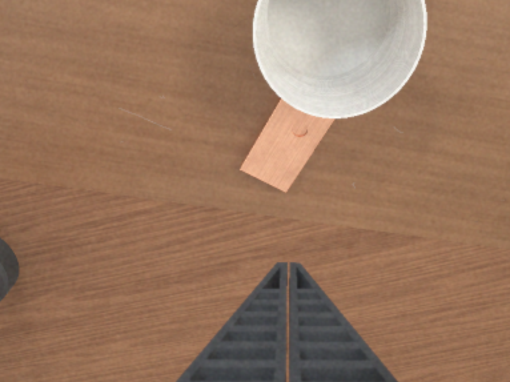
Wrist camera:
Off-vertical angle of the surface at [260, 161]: 90°
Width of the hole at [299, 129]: 13mm
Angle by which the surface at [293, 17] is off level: 0°
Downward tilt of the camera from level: 61°
